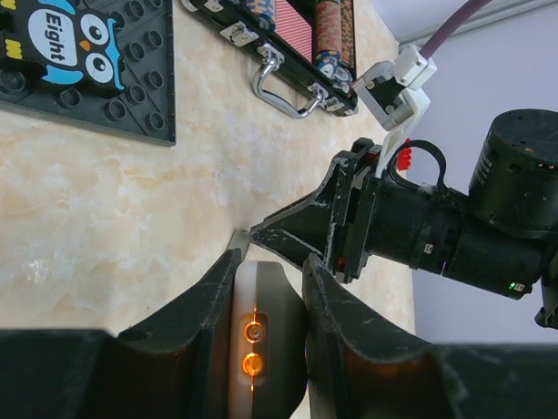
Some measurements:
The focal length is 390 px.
[request] How much further away from here is the surface at (320, 35) than the surface at (351, 195)? Report lengths in millimetres.
[reply] 210 millimetres.
[request] Where along the depth axis is the surface at (445, 271), counting from the camera? Report lengths in millimetres.
[reply] 270 millimetres.
[request] Pick the farther one: the surface at (153, 360) or the surface at (428, 317).
[reply] The surface at (428, 317).
